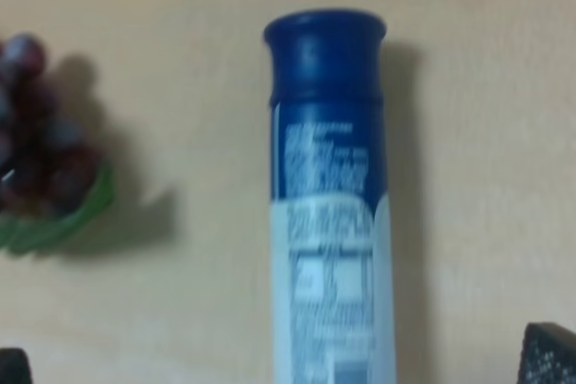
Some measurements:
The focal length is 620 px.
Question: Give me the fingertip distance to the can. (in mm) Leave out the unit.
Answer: 120

